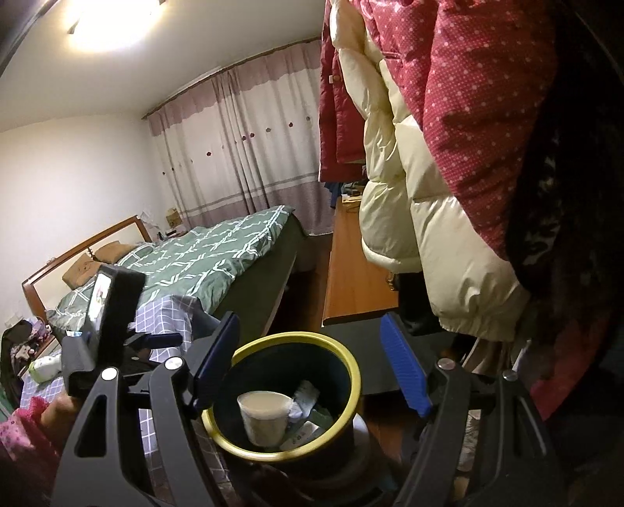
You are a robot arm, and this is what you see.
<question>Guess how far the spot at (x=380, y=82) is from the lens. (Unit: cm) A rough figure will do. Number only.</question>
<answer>22</answer>
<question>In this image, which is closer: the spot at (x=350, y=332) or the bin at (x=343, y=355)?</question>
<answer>bin at (x=343, y=355)</answer>
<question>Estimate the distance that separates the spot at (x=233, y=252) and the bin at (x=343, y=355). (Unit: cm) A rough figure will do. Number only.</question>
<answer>110</answer>
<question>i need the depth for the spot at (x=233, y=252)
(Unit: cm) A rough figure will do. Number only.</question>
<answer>130</answer>
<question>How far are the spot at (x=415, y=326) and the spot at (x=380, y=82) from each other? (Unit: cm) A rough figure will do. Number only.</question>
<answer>37</answer>
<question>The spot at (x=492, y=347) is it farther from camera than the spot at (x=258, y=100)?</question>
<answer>No</answer>
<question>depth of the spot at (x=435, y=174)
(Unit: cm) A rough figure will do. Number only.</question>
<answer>17</answer>
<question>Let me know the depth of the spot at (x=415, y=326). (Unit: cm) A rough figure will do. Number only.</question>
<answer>37</answer>
